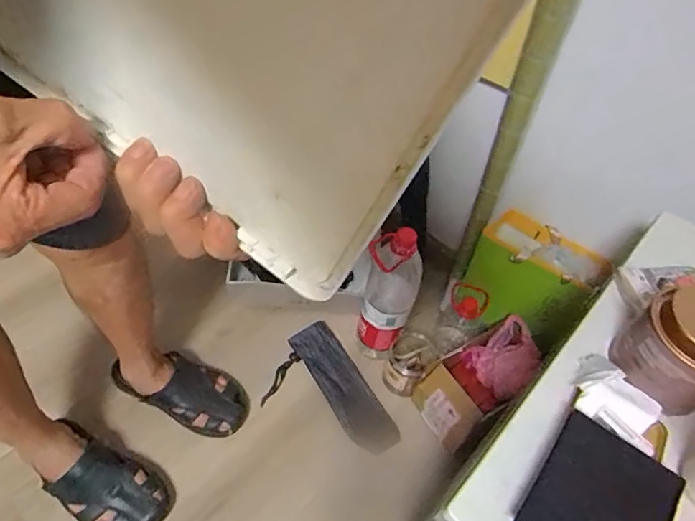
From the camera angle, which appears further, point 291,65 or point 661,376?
point 661,376

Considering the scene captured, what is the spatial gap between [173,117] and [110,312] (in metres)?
0.461

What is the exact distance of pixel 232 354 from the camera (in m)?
0.977

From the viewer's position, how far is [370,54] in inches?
7.76

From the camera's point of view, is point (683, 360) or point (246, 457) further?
point (246, 457)

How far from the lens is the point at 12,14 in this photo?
0.277m

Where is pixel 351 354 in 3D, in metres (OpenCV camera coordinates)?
(0.008, 0.180, 0.935)

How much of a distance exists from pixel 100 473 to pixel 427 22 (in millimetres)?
773

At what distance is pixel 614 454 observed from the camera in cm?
38.1

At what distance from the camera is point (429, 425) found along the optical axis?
33.99 inches

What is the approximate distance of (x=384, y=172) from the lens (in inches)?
8.69

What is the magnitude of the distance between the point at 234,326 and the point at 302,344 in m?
0.167

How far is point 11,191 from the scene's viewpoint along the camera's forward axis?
0.804 ft

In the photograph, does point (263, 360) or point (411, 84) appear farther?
point (263, 360)

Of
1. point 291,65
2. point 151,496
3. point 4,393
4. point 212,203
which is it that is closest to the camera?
point 291,65

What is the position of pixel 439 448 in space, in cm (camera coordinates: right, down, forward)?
(15.8, 32.2, 83.8)

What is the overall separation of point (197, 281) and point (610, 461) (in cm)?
82.0

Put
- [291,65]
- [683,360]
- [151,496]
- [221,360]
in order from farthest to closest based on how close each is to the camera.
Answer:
[221,360], [151,496], [683,360], [291,65]

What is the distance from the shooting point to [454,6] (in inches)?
6.41

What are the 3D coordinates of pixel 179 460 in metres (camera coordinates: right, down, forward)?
(-0.281, 0.336, 0.830)

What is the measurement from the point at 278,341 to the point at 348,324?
14.8 centimetres

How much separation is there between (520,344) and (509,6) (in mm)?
752

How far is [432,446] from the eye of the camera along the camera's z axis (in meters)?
0.843
